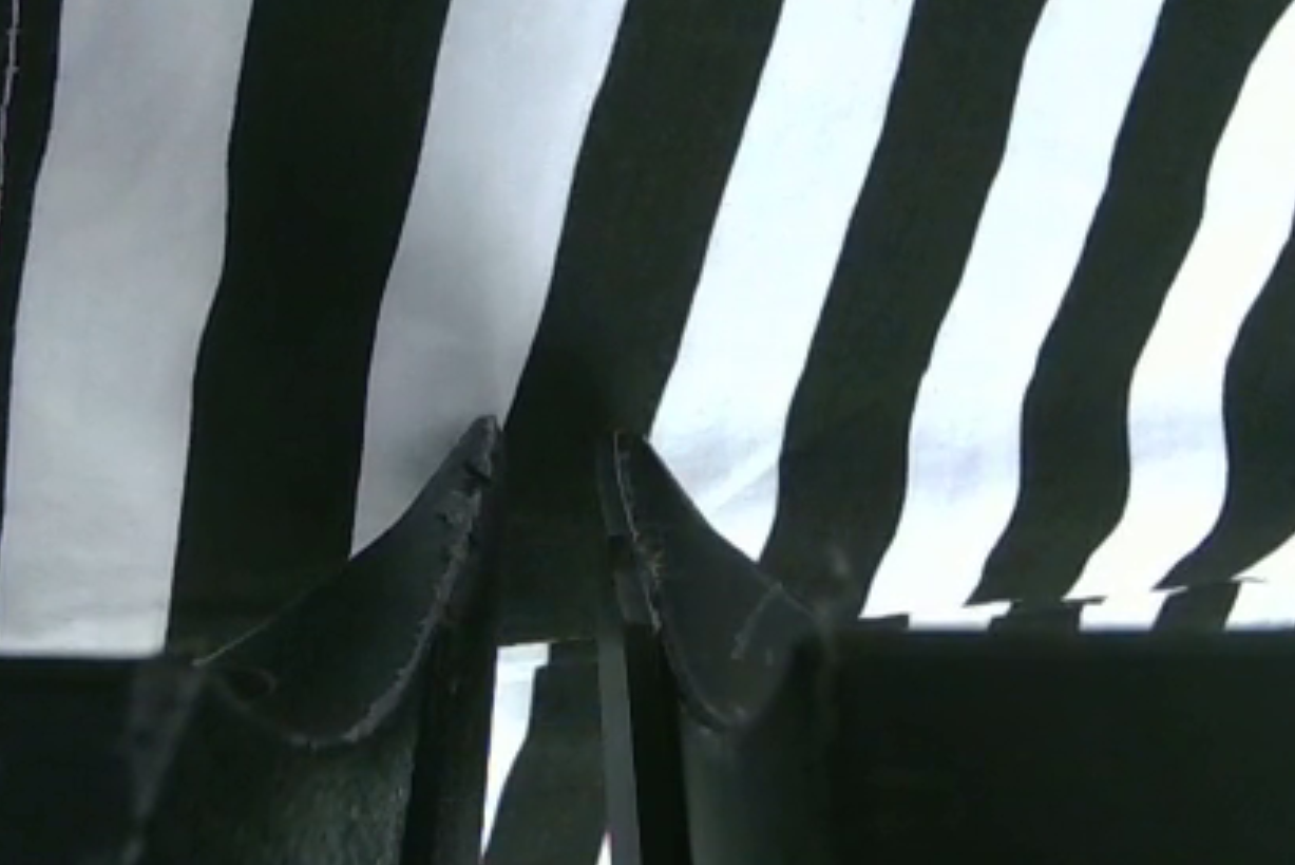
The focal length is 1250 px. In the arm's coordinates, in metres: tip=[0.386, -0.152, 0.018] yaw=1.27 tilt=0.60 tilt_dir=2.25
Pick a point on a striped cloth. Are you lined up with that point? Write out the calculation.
Striped cloth: at (258, 7)
Going straight down, the gripper lands at: (551, 449)
Gap right in the picture ~ -0.029 m
Gap up in the picture ~ 0.054 m
Picture right, in the arm's axes = (cos(yaw), sin(yaw)) = (cos(1.27), sin(1.27)) = (0.296, 0.955)
Picture up, in the arm's axes = (-sin(yaw), cos(yaw)) = (-0.955, 0.296)
Move = gap right * picture right + gap up * picture up = -0.029 * (0.296, 0.955) + 0.054 * (-0.955, 0.296) = (-0.060, -0.012) m
New position = tip + move = (0.386, -0.152) + (-0.060, -0.012) = (0.326, -0.164) m
Length of the move = sqrt((-0.060)**2 + (-0.012)**2) = 0.061 m
Lined up (within 0.02 m)? 0.061 >= 0.02, so no
